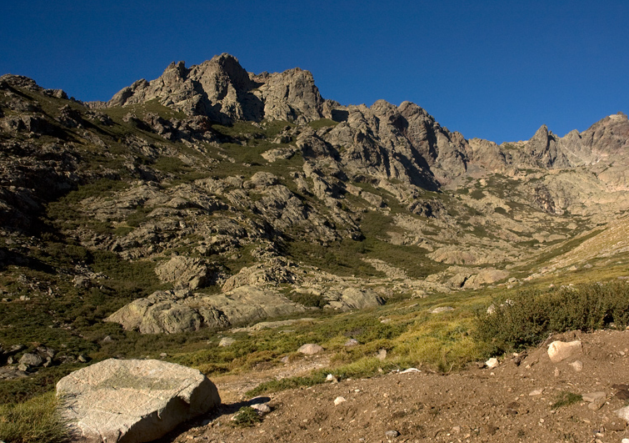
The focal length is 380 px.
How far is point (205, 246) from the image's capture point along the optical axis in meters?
65.2

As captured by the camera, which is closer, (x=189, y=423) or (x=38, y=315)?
(x=189, y=423)

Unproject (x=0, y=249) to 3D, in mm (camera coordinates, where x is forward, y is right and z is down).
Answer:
(46900, -36251, 3251)

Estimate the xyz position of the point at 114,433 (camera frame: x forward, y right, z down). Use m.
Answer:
(7.24, -3.65, 3.90)

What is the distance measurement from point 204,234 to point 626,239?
216 feet

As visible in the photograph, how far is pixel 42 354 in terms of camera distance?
26.5 metres

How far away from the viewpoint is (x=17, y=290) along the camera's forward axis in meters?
40.7

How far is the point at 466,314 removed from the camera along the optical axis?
20658 mm

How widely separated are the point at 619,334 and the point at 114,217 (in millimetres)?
76044

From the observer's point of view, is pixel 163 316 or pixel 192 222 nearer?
pixel 163 316

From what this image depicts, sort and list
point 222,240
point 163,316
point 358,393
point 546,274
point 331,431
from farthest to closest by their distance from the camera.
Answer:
point 222,240
point 546,274
point 163,316
point 358,393
point 331,431

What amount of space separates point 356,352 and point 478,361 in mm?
7712

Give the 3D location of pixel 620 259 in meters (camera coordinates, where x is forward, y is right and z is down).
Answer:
(37.93, 31.84, 4.02)

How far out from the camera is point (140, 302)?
127 feet

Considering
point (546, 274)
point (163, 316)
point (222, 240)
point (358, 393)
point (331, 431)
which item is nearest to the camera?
point (331, 431)

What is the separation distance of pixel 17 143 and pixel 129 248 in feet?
126

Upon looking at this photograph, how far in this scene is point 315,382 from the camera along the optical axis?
1120cm

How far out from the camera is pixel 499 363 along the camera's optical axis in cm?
989

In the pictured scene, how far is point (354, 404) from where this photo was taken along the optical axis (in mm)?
8476

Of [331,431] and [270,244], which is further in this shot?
[270,244]

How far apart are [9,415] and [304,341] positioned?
54.8 feet

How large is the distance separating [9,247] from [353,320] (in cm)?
4490

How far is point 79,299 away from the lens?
141ft
